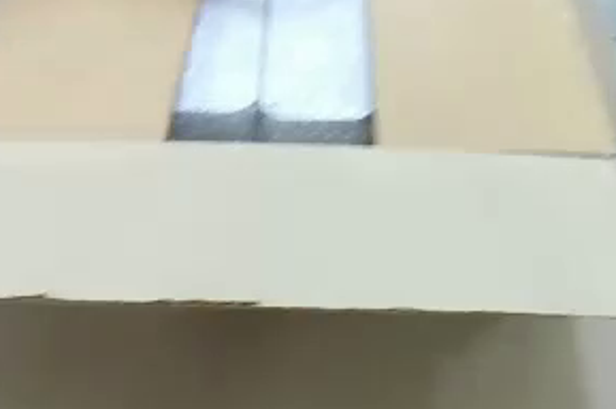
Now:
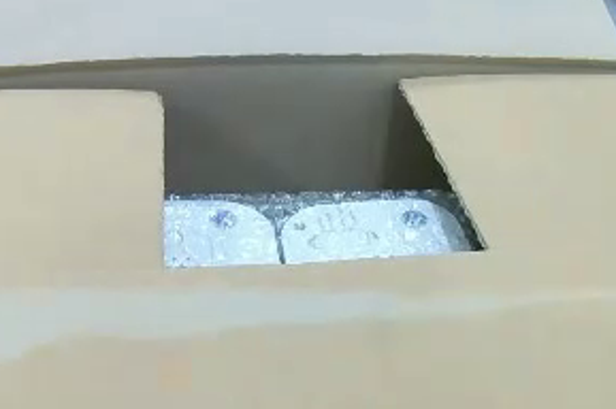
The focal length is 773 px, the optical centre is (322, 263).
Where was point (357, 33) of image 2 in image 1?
out of view
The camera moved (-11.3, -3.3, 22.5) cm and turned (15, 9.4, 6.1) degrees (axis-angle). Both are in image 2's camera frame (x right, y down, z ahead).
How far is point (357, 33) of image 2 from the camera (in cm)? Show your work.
In image 1: out of view, so can't triangulate
Depth ≈ 32.6 cm
